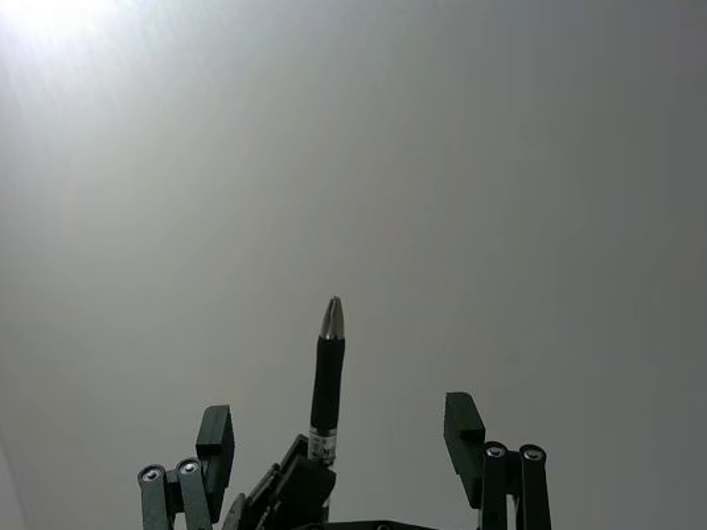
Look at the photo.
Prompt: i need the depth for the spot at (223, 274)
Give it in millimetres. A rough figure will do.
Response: 492 millimetres

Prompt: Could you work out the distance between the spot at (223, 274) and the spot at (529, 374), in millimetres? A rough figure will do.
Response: 286 millimetres

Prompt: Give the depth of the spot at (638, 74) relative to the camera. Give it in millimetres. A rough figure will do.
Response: 315 millimetres

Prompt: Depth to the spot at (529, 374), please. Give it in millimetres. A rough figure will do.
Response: 351 millimetres

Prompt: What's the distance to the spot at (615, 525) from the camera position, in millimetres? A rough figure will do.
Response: 334 millimetres

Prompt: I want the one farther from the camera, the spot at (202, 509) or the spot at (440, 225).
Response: The spot at (440, 225)

